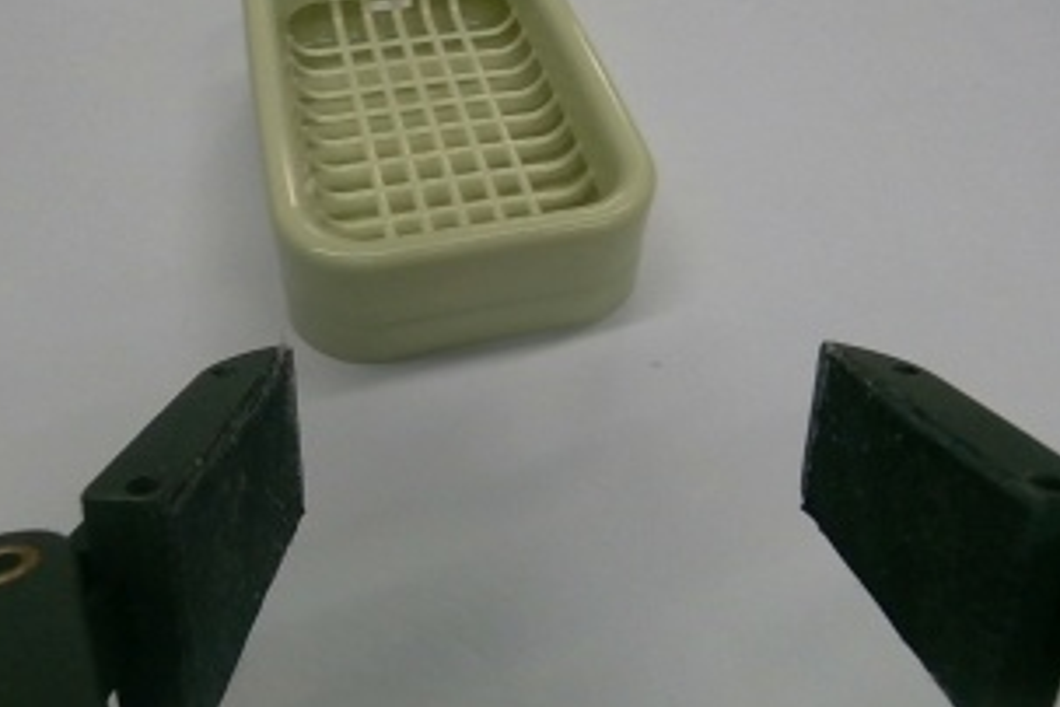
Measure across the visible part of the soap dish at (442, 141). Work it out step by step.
Actual span ≈ 8.5 cm
Opposite edges: (267, 169), (625, 105)
Span in pixels = sqrt((625 - 267)^2 + (169 - 105)^2) = 364 px
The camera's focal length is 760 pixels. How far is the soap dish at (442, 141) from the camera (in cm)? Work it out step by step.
Depth = focal length * actual span / span in pixels = 760 * 8.5 / 364 = 17.7 cm
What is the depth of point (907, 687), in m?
0.14
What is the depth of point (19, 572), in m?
0.06
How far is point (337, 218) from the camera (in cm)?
18.2
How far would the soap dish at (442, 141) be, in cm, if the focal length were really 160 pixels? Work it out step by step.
Depth = focal length * actual span / span in pixels = 160 * 8.5 / 364 = 3.7 cm
